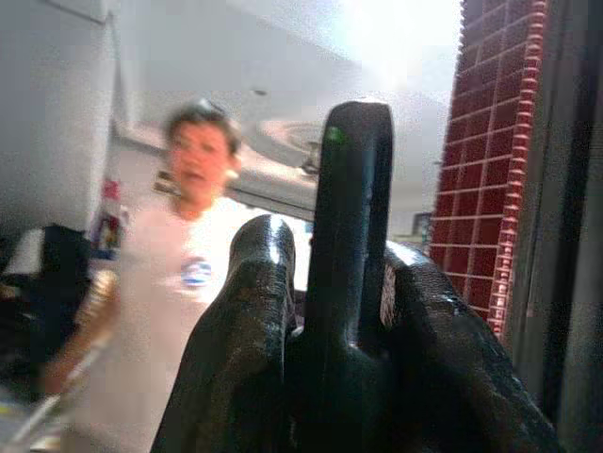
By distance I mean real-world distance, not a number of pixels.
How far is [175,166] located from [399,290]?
3.016 feet

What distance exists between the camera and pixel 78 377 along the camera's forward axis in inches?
36.46

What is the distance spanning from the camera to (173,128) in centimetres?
90.9

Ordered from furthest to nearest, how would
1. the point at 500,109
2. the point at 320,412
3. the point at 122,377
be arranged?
1. the point at 122,377
2. the point at 500,109
3. the point at 320,412

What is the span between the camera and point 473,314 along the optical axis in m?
0.065

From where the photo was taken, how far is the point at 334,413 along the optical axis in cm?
6.5

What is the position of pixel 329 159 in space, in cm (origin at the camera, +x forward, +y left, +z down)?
(7.4, -0.5, -1.2)

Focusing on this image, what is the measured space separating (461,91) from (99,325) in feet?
3.173

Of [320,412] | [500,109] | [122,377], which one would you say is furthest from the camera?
[122,377]

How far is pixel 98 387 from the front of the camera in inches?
35.92

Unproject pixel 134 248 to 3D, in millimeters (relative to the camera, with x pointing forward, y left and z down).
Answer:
(928, 409, 60)

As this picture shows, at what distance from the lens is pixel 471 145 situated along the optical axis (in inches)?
26.35

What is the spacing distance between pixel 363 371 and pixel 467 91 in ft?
2.489

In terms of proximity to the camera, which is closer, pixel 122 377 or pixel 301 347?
pixel 301 347

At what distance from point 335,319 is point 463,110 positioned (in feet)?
2.435

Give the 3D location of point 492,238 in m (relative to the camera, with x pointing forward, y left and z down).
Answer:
(0.584, -0.291, 0.022)

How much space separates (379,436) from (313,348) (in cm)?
1.8

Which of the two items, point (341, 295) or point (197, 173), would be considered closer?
point (341, 295)

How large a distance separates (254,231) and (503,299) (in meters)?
0.571

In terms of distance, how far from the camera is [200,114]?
88.7 cm

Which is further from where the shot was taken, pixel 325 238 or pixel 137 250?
pixel 137 250

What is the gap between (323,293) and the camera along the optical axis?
2.71 inches

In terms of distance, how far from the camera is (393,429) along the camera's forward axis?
0.065 meters
